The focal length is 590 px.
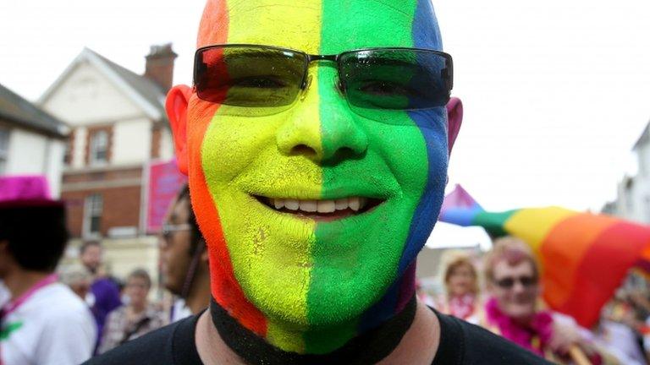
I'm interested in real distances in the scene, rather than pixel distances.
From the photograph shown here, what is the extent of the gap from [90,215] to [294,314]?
23.0 meters

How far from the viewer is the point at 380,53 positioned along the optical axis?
127 centimetres

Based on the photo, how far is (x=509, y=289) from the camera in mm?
3633

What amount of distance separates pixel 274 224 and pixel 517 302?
2.79m

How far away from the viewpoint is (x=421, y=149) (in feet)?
4.25

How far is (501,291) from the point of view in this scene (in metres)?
3.67

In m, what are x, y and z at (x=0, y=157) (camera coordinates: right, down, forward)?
(-6.48, -0.50, 11.76)

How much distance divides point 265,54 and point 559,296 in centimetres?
323

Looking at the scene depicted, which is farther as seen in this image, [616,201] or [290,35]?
[616,201]

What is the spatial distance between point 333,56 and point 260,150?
10.2 inches

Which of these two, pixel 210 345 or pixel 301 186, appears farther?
pixel 210 345

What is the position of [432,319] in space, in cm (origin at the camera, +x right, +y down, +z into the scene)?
(28, 36, 153)

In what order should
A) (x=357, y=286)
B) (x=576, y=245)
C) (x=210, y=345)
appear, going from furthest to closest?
(x=576, y=245) > (x=210, y=345) > (x=357, y=286)

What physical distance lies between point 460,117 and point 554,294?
8.80ft

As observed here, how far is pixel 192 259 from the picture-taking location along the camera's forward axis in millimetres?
3281

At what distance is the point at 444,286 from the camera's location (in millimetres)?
4961

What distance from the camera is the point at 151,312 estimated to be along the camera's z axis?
4.44 meters

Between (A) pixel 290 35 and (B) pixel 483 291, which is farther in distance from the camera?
(B) pixel 483 291

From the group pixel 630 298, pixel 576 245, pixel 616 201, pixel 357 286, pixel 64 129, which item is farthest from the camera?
pixel 616 201

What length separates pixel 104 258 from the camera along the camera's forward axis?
20.0 meters

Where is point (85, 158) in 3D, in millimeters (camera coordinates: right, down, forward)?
(-9192, -924, 22562)

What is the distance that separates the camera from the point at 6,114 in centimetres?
727

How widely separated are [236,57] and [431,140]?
1.55ft
